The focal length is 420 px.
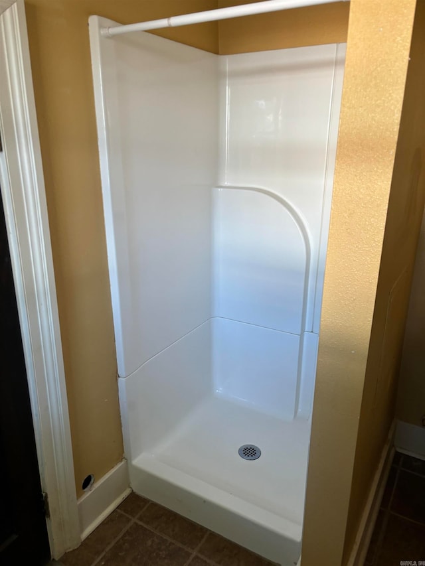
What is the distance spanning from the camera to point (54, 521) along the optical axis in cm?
146

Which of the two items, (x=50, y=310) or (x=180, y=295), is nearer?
(x=50, y=310)

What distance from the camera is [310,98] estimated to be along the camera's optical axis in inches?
67.3

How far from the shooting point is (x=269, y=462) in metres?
1.81

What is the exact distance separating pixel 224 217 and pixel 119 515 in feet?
4.38

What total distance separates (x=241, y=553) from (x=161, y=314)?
3.05ft

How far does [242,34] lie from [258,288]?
3.61 feet

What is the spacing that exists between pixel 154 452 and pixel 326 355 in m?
1.12

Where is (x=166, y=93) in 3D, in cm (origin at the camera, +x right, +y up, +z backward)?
(-17, 71, -159)

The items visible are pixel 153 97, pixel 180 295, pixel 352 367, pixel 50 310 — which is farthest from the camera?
pixel 180 295

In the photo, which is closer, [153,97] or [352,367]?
[352,367]

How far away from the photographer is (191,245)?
6.20ft

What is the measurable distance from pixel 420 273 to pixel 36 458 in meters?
1.64

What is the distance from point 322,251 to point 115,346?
3.13 ft

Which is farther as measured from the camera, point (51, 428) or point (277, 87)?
point (277, 87)

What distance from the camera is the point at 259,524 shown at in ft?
4.83

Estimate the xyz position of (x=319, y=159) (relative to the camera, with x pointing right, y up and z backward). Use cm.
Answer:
(44, 51, -175)

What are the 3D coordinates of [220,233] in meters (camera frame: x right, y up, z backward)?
(0.04, 0.24, -2.02)

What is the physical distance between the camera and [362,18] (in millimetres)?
771

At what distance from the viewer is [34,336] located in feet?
4.18

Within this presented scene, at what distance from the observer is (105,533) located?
1.60 meters

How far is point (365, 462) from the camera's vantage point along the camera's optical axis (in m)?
1.30

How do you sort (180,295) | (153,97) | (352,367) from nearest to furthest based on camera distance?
(352,367) → (153,97) → (180,295)
